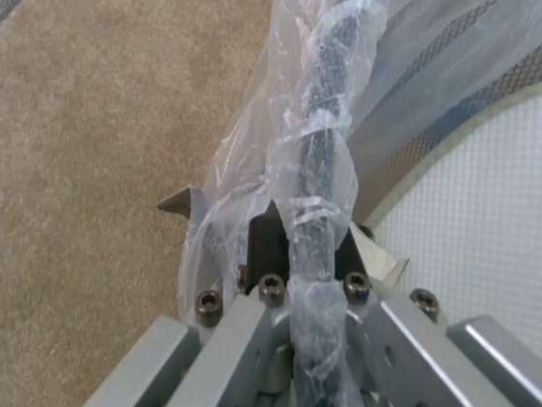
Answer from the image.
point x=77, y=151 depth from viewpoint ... 15 in
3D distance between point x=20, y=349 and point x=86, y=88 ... 10 in
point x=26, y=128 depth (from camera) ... 15 in
